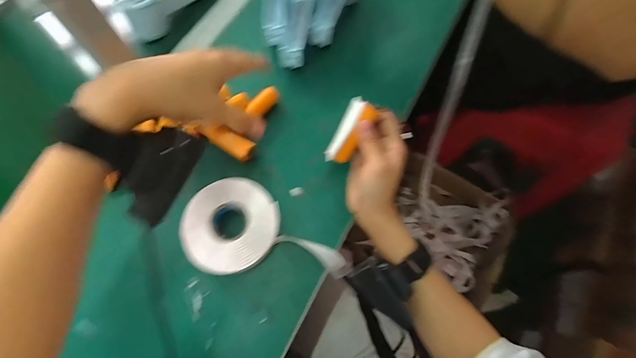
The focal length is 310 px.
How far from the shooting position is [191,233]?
1.071 feet

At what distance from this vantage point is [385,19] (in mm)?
518

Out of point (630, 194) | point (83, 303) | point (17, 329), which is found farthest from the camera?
point (630, 194)

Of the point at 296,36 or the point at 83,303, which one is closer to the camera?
the point at 83,303

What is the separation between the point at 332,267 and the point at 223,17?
40.1cm

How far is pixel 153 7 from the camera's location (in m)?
0.427

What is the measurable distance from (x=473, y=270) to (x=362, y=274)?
0.591 meters

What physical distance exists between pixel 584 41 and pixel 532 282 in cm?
105.8

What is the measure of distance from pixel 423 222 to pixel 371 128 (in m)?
0.572

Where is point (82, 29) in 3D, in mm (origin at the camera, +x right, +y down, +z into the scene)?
(-214, -136, 270)

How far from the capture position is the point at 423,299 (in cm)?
33.4

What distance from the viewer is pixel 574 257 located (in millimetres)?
995

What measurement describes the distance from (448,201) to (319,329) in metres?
0.533

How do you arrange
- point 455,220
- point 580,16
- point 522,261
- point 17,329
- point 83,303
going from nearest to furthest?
point 17,329 < point 83,303 < point 580,16 < point 455,220 < point 522,261

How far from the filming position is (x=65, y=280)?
202 millimetres

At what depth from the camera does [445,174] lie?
825 millimetres

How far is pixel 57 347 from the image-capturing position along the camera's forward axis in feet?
0.667

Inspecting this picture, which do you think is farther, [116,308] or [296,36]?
[296,36]

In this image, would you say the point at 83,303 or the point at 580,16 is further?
the point at 580,16

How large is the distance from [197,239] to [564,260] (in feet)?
3.827

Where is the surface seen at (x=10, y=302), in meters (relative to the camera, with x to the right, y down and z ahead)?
(-0.179, 0.072, 0.174)

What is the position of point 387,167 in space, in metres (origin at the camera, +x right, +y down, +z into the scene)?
(0.071, -0.012, 0.322)

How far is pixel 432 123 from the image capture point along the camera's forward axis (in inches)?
28.64
